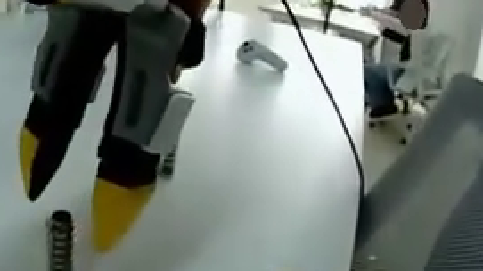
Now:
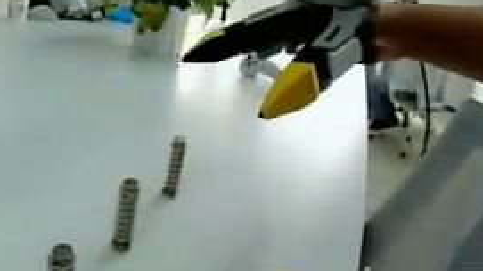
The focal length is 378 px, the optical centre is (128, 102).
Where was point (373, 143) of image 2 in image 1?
[373, 130]
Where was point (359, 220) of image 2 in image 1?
[354, 198]
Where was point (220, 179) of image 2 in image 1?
[216, 160]
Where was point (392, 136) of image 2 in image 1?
[393, 123]
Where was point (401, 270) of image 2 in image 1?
[397, 244]
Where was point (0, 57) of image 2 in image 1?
out of view
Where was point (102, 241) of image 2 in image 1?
hidden
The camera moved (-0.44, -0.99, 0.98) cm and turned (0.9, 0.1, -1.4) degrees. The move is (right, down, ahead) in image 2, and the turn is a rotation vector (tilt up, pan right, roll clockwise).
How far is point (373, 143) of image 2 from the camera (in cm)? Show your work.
Same point in image 1: (373, 130)
Lens distortion: too large to triangulate
Depth by eye ≈ 280.7 cm
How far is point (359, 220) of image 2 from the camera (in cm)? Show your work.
Same point in image 1: (354, 198)
Lens distortion: too large to triangulate
Depth by eye ≈ 32.8 cm
